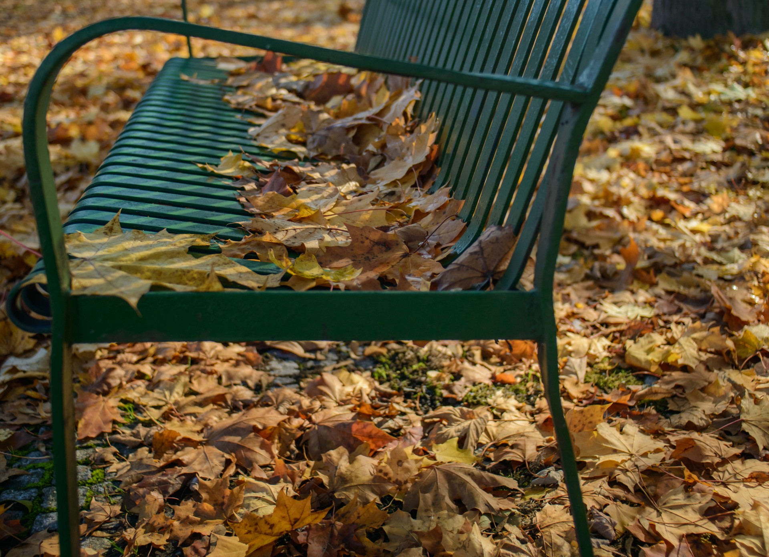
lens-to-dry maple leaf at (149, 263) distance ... 0.881 meters.
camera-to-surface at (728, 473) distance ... 1.019 meters.
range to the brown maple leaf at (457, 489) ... 1.026 meters.
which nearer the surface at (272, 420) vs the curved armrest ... The curved armrest.
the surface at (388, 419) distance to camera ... 1.184 meters.
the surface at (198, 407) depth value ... 1.200 meters.
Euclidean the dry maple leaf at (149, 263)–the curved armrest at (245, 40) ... 0.248 meters.
